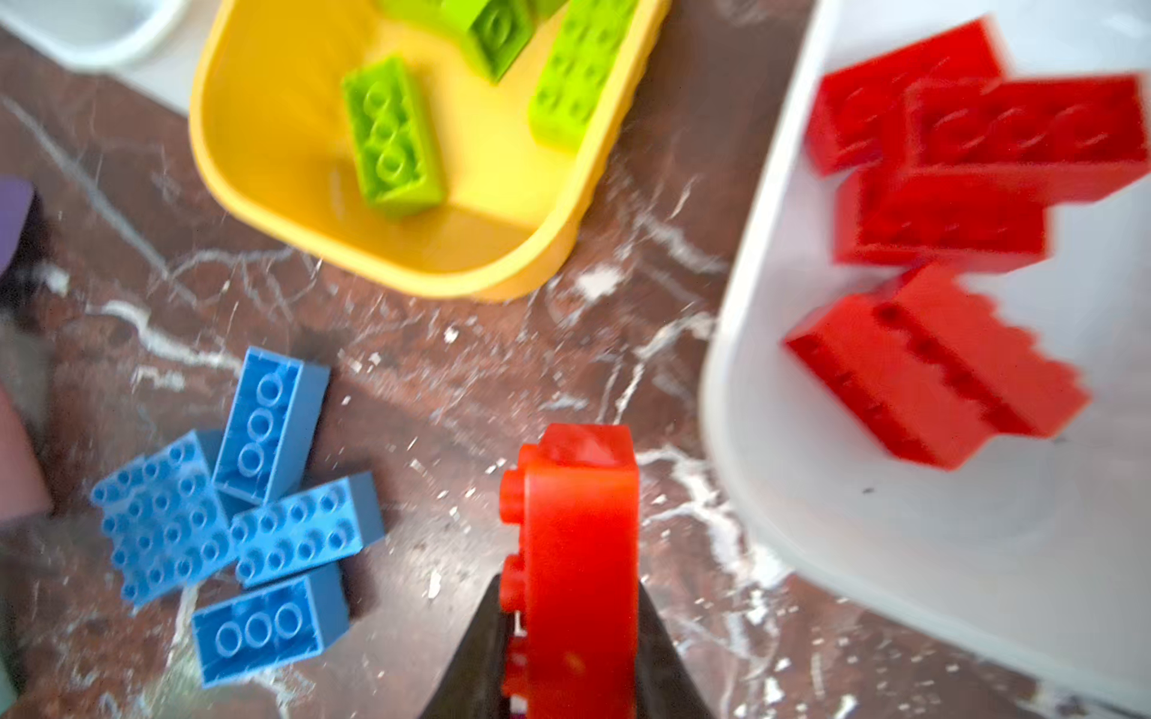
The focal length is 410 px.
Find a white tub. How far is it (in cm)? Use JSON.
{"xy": [1001, 555], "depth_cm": 15.6}
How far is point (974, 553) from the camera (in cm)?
15.9
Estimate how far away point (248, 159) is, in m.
0.172
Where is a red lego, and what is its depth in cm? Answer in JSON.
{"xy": [569, 495], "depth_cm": 7.0}
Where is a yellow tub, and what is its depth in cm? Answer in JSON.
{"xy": [485, 248], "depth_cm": 20.2}
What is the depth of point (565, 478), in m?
0.070
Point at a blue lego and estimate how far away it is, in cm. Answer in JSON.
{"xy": [282, 622], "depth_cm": 18.5}
